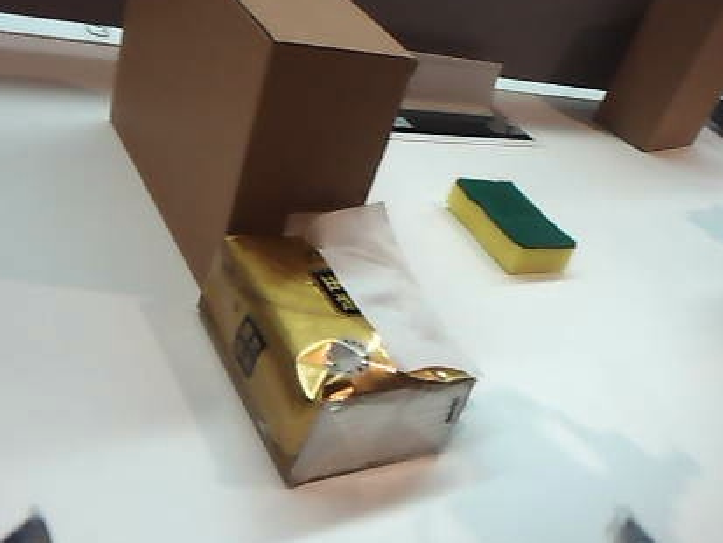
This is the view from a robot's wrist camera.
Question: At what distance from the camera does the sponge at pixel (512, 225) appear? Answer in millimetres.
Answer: About 661 millimetres from the camera.

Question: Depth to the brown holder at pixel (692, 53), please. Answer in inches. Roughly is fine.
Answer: I'd say 39 inches.

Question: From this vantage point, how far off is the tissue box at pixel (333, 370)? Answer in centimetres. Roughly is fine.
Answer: That's 38 centimetres.

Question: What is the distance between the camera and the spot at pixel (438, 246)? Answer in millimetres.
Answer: About 647 millimetres from the camera.

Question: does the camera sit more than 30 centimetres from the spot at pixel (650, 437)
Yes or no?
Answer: yes

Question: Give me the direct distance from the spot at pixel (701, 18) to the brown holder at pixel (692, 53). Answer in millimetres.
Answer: About 44 millimetres.

